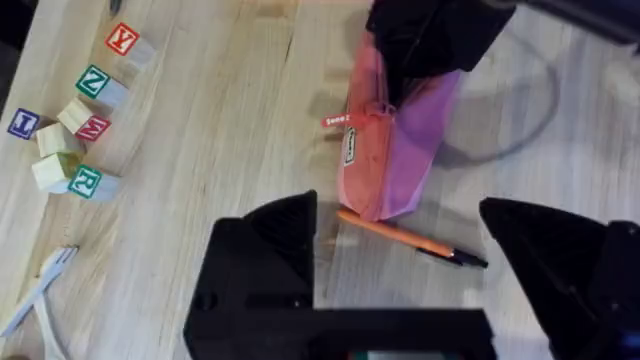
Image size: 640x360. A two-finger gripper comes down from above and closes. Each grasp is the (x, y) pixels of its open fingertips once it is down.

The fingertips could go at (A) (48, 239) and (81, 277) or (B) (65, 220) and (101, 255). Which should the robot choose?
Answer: A

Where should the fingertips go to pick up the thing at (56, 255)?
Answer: [[39, 261], [60, 285]]

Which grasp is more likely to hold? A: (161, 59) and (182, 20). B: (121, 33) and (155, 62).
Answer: B

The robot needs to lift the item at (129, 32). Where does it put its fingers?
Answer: [[122, 71], [142, 30]]

